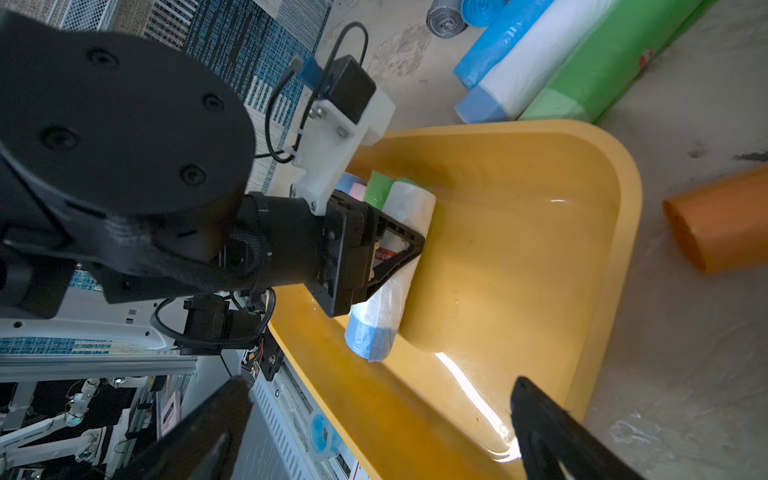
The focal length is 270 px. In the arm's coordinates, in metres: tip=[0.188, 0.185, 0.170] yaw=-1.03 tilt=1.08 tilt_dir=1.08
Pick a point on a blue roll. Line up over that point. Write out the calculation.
Blue roll: at (484, 51)
Spot straight below the gripper: (527, 376)
Error right in the image ≈ 0.027 m, ignoring height (the point only appears left of the landing spot because of the viewpoint)
Error up in the image ≈ 0.264 m
Image right, in the arm's axes = (cos(yaw), sin(yaw)) = (cos(-1.03), sin(-1.03)) = (0.515, -0.857)
Image up, in the arm's axes = (-sin(yaw), cos(yaw)) = (0.857, 0.515)
Move = error right × image right + error up × image up = 0.027 × (0.515, -0.857) + 0.264 × (0.857, 0.515) = (0.240, 0.113) m
New position = tip + move = (0.188, 0.185) + (0.240, 0.113) = (0.428, 0.298) m
Length of the move = √(0.240² + 0.113²) = 0.265 m
Lined up before the move (within 0.02 m)? 0.265 ≥ 0.02, so no
